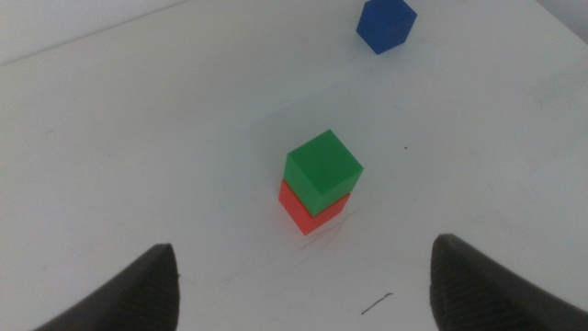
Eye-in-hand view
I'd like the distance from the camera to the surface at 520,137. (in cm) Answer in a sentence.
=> The camera's distance to the surface at 520,137 comes out to 52.0 centimetres.
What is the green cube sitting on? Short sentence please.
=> The green cube is on top of a red block.
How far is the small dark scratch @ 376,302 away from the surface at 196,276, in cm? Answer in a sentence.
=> From the small dark scratch @ 376,302 to the surface at 196,276 it is 17.6 centimetres.
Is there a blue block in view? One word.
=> Yes
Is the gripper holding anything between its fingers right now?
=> No, the gripper fingers are open and empty.
